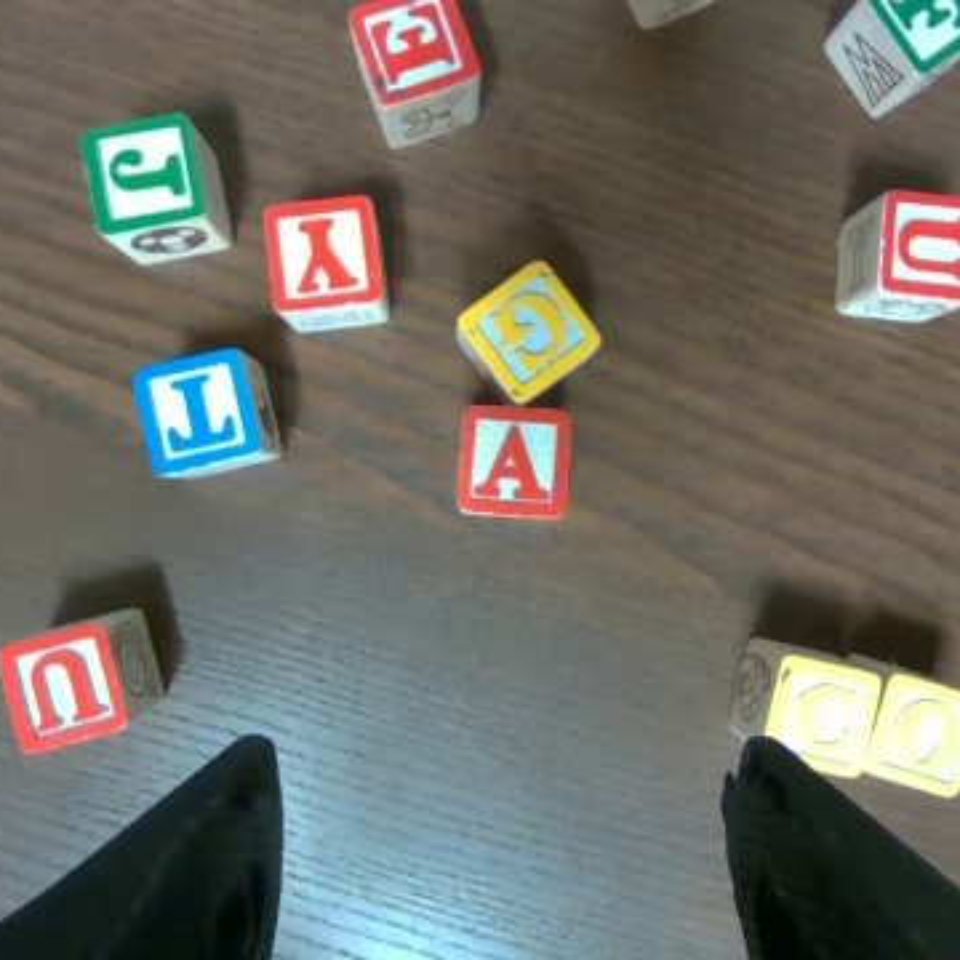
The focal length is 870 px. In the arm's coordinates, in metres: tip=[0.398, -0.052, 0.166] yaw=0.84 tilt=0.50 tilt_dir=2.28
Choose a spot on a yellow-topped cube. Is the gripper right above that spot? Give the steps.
Yellow-topped cube: at (526, 329)
Where the gripper would land: (455, 613)
Error right in the image ~ 0.018 m
Error up in the image ~ 0.082 m
Image right, in the arm's axes = (cos(yaw), sin(yaw)) = (cos(0.84), sin(0.84)) = (0.667, 0.745)
Image up, in the arm's axes = (-sin(yaw), cos(yaw)) = (-0.745, 0.667)
Move = error right * image right + error up * image up = 0.018 * (0.667, 0.745) + 0.082 * (-0.745, 0.667) = (-0.049, 0.068) m
Target = tip + move = (0.398, -0.052) + (-0.049, 0.068) = (0.349, 0.016) m
Distance to move = sqrt((-0.049)**2 + 0.068**2) = 0.084 m
Lined up (within 0.02 m)? 0.084 >= 0.02, so no
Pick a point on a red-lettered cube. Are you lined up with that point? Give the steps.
Red-lettered cube: at (324, 236)
Where the gripper would land: (455, 613)
Error right in the image ~ -0.038 m
Error up in the image ~ 0.107 m
Image right, in the arm's axes = (cos(yaw), sin(yaw)) = (cos(0.84), sin(0.84)) = (0.667, 0.745)
Image up, in the arm's axes = (-sin(yaw), cos(yaw)) = (-0.745, 0.667)
Move = error right * image right + error up * image up = -0.038 * (0.667, 0.745) + 0.107 * (-0.745, 0.667) = (-0.105, 0.043) m
Target = tip + move = (0.398, -0.052) + (-0.105, 0.043) = (0.293, -0.009) m
Distance to move = sqrt((-0.105)**2 + 0.043**2) = 0.113 m
Lined up (within 0.02 m)? 0.113 >= 0.02, so no
